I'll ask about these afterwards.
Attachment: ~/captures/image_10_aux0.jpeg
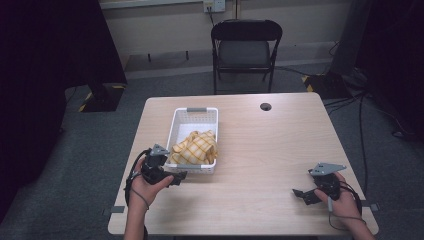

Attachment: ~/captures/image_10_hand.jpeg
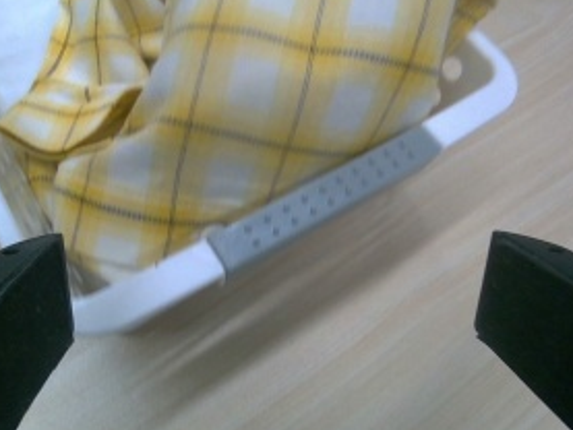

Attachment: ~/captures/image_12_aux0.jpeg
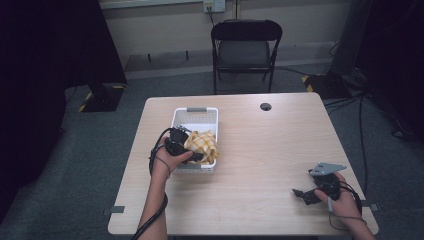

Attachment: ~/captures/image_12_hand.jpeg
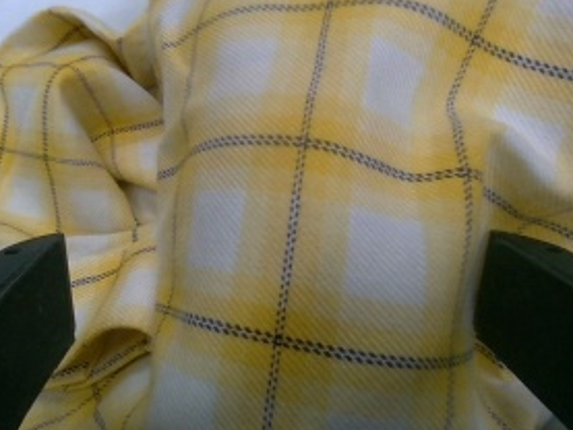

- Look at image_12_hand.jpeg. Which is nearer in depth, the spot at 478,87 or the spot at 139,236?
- The spot at 478,87.
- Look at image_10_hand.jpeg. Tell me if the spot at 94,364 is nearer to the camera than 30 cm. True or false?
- True.
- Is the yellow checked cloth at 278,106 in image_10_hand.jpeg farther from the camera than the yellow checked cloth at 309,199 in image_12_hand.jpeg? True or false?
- True.
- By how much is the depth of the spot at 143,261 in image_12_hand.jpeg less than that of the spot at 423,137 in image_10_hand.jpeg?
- 4.3 cm.
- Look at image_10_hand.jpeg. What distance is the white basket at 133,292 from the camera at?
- Approx. 10.8 cm.
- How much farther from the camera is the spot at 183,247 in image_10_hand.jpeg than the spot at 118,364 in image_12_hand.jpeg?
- 4.0 cm.
